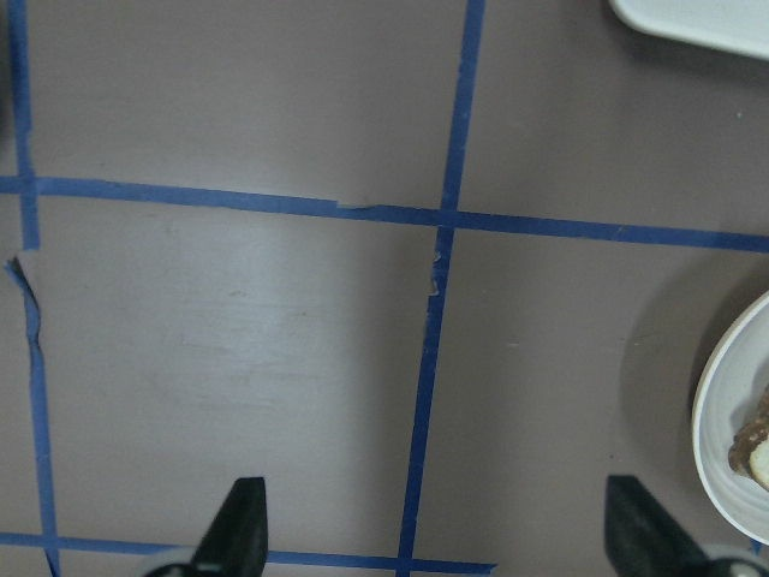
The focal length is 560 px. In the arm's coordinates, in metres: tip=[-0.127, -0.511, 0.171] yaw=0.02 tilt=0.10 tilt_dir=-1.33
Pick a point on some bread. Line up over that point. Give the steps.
Bread: at (749, 453)
Going straight down, the gripper lands at: (402, 321)
Gap right in the image: about 0.212 m
Gap up in the image: about -0.086 m
Image right, in the arm's axes = (cos(yaw), sin(yaw)) = (cos(0.02), sin(0.02)) = (1.000, 0.020)
Image up, in the arm's axes = (-sin(yaw), cos(yaw)) = (-0.020, 1.000)
Move = gap right * image right + gap up * image up = 0.212 * (1.000, 0.020) + (-0.086) * (-0.020, 1.000) = (0.214, -0.082) m
New position = tip + move = (-0.127, -0.511) + (0.214, -0.082) = (0.087, -0.593) m
Distance to move = sqrt(0.214^2 + (-0.082)^2) = 0.229 m
Lined up to begin with (within 0.02 m)? 0.229 >= 0.02, so no
